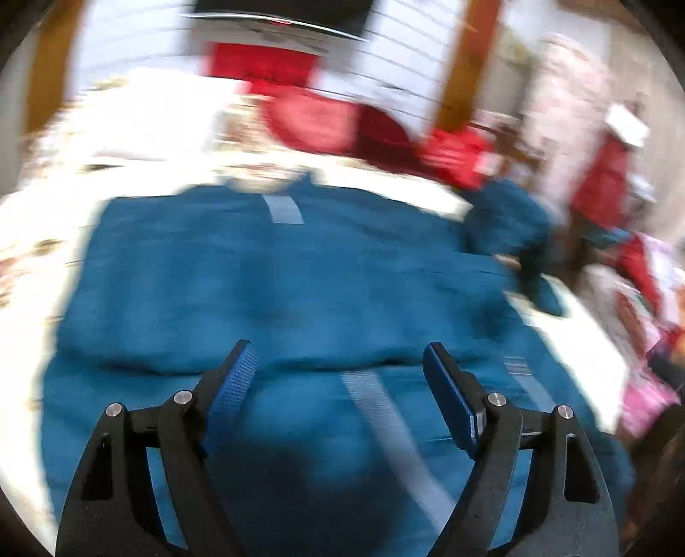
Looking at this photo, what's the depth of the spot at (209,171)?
About 511 millimeters.
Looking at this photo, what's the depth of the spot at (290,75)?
About 850 millimeters.
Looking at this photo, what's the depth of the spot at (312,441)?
About 151 millimeters.
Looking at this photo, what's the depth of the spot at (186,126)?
About 540 millimeters.
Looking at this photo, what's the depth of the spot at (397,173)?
About 1019 millimeters.
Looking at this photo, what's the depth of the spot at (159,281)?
About 212 millimeters.
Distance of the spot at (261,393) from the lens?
Close to 170 millimeters.
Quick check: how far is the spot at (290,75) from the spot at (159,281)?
Roughly 1072 millimeters.
